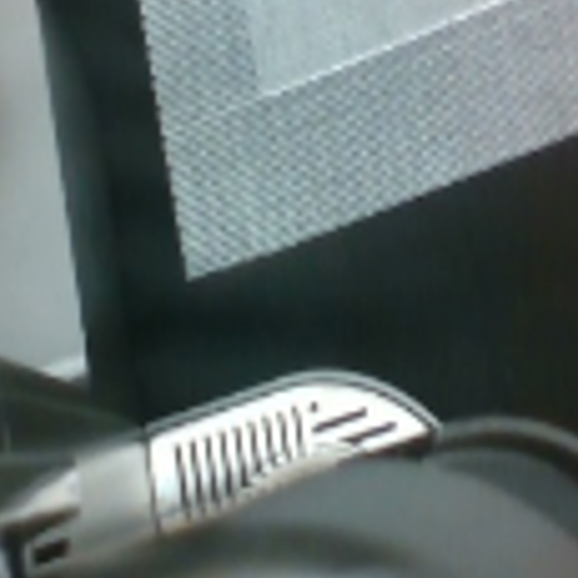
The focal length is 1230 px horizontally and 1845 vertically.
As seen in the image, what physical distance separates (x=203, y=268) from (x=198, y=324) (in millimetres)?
15

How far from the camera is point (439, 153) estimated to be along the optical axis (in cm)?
49.3

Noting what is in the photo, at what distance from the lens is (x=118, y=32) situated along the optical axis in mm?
496

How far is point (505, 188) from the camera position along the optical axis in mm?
491

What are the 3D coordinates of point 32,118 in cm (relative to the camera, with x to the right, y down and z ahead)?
(-7.5, -3.3, 35.7)

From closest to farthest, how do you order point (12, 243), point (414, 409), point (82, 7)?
point (12, 243)
point (414, 409)
point (82, 7)

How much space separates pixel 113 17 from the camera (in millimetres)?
496

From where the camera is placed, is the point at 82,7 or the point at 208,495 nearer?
the point at 208,495

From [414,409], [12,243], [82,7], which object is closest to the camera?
[12,243]

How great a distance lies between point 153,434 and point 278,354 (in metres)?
0.06

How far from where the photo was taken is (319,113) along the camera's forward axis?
49.4cm

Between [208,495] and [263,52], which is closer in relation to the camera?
[208,495]

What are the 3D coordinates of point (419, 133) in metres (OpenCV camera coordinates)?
(0.052, -0.041, 0.494)

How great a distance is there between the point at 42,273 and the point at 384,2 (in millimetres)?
195

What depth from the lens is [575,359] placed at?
0.49 m

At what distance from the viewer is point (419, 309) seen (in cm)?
48.8

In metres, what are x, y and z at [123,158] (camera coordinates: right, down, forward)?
(-0.066, -0.035, 0.491)

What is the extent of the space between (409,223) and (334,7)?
6.6cm

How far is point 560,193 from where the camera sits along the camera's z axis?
0.49 metres

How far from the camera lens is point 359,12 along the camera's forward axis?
0.50 meters

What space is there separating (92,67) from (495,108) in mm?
161

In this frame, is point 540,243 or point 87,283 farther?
point 540,243

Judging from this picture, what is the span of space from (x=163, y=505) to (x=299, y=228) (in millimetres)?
91
